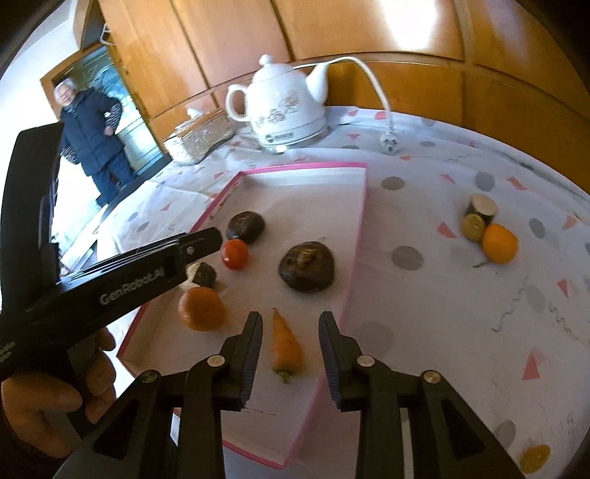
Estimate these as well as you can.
- spatial distance the point at (339, 192) to the point at (292, 326) (inches): 7
- range to the point at (292, 326) (inches): 7
- est. distance the point at (179, 172) to the point at (466, 143) (inches): 26
- the point at (179, 172) depth from viewpoint (inches): 21
- the point at (423, 191) depth (from camera) (inches): 9
